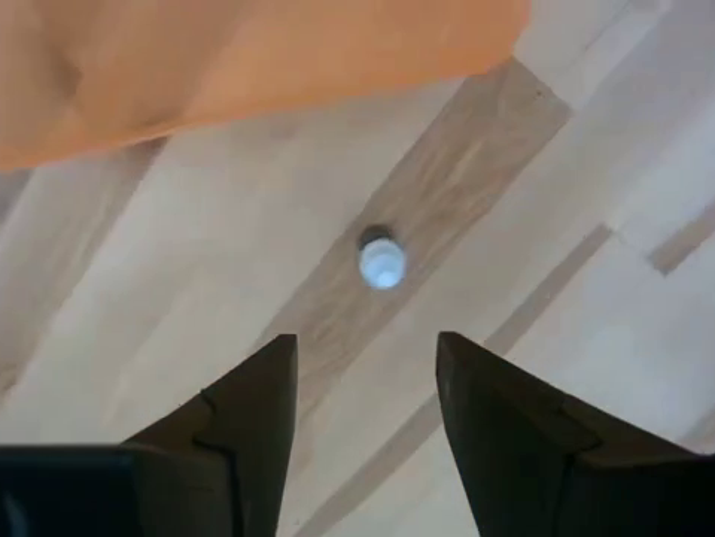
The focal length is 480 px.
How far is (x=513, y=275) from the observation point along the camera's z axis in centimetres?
24.1

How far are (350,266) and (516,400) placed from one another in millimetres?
169

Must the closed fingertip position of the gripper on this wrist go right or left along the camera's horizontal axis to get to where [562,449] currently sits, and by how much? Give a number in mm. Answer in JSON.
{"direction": "right", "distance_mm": 22}

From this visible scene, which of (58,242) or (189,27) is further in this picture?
(58,242)

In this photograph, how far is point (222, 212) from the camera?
8.99 inches

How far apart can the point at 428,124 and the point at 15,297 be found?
8.93 inches

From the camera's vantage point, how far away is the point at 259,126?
21.6 centimetres

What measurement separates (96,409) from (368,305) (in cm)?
16.7

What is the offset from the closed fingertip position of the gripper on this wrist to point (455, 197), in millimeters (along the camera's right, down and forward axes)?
(42, -53, 119)

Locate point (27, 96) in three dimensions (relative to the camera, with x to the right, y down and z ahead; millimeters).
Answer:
(-150, -78, 209)

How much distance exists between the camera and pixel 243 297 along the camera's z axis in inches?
9.54

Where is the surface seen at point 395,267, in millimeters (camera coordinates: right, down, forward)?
(15, 0, 197)

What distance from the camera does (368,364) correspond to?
0.256 m

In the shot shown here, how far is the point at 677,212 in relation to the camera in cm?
23.3

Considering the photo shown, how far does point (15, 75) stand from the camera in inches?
8.11

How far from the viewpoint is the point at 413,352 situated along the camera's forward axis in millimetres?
254

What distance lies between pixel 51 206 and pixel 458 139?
0.197m

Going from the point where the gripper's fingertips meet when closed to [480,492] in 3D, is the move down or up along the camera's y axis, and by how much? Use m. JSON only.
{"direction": "down", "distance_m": 0.018}

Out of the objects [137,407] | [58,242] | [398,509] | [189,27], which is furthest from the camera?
[398,509]

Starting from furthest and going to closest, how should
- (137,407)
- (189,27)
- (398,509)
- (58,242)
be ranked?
(398,509) → (137,407) → (58,242) → (189,27)

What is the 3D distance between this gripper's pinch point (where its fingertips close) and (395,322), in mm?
140

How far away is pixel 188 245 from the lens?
23.3 cm

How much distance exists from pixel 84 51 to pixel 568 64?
0.210 meters

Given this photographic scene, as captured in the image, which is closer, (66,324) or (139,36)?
(139,36)

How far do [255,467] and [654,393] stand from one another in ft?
0.864

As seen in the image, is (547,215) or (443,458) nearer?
(547,215)

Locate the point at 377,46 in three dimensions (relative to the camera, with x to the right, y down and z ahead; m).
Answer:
(0.008, -0.094, 0.207)
